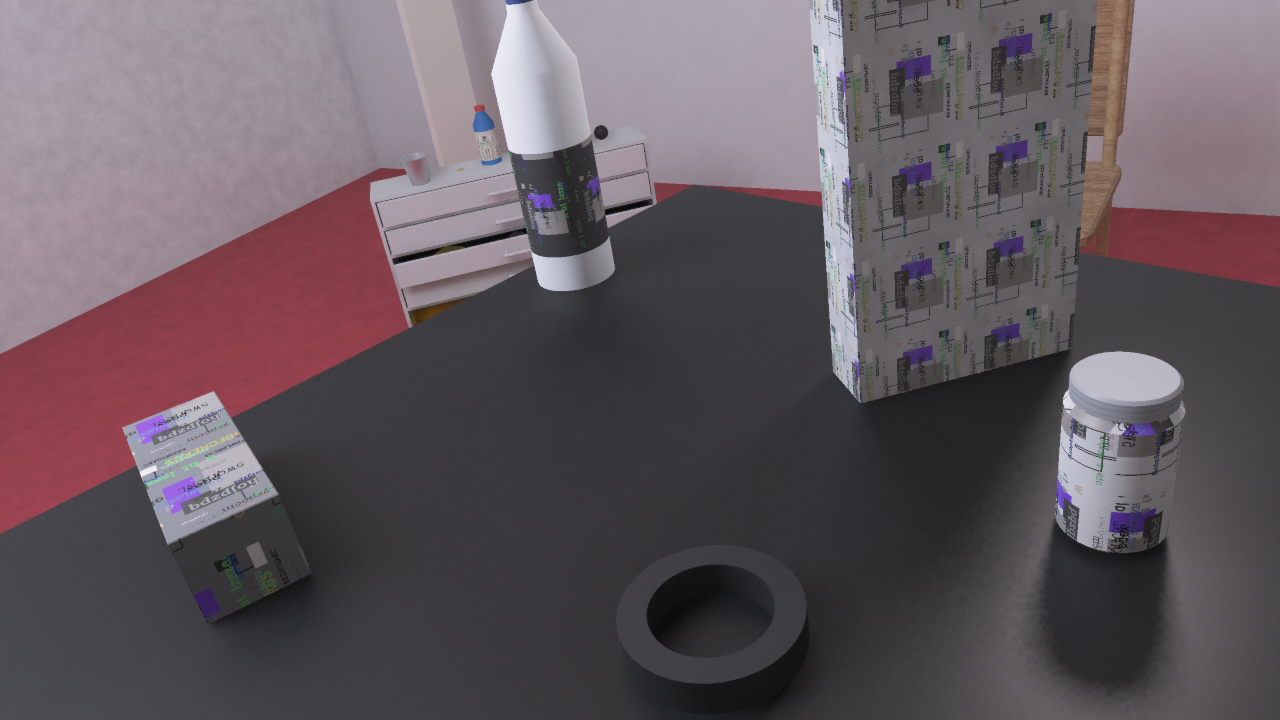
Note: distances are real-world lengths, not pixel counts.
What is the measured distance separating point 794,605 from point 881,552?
0.09 metres

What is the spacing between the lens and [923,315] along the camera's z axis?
746 millimetres

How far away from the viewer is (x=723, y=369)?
85.2 centimetres

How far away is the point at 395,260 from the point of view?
291.9 cm

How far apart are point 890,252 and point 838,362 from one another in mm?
120

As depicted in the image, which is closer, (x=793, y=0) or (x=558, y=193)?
(x=558, y=193)

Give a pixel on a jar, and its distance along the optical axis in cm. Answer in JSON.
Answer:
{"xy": [1119, 451], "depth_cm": 54.6}

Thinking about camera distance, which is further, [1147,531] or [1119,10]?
[1119,10]

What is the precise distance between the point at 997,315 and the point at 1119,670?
0.32 m

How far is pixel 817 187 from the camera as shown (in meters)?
3.47

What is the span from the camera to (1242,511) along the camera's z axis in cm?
60.3

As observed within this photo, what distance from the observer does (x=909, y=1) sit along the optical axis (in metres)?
0.63

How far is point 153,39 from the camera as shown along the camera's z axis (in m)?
3.62

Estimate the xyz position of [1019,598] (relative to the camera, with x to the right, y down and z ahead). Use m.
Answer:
(0.224, 0.141, 0.569)

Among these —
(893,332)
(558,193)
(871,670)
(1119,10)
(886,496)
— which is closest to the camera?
(871,670)

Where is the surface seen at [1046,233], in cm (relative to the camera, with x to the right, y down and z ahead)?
(31.1, -9.7, 73.8)

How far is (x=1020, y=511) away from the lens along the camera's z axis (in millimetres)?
634

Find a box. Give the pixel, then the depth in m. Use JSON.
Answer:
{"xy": [215, 506], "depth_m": 0.654}

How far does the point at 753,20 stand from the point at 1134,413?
300.3cm
